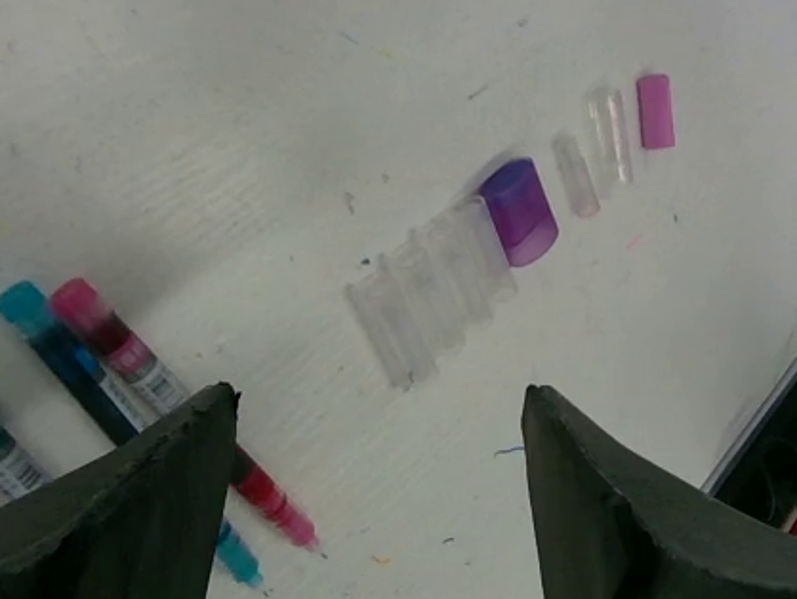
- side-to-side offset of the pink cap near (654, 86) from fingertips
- right 103 mm
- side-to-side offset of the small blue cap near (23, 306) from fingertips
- left 85 mm
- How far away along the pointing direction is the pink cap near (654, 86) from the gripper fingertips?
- 185 mm
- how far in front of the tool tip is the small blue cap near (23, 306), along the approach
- 28 mm
